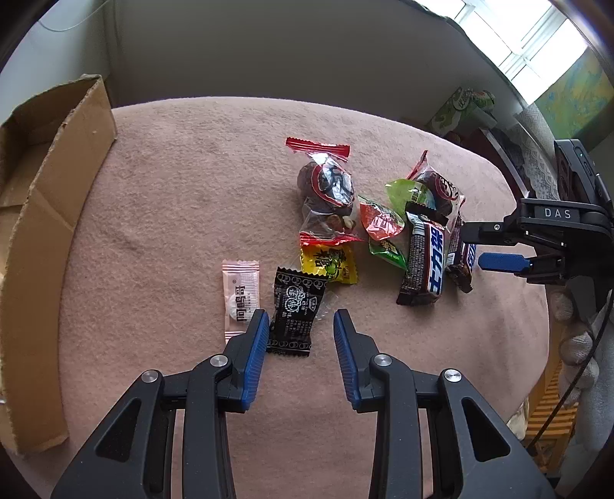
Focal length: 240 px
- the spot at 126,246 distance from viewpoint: 4.7 inches
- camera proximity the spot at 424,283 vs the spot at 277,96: The spot at 424,283
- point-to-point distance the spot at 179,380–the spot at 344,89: 30.7 inches
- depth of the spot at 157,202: 5.3 inches
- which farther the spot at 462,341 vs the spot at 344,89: The spot at 344,89
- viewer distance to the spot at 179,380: 2.7 inches
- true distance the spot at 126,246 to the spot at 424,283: 8.1 inches
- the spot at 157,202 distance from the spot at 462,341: 10.6 inches
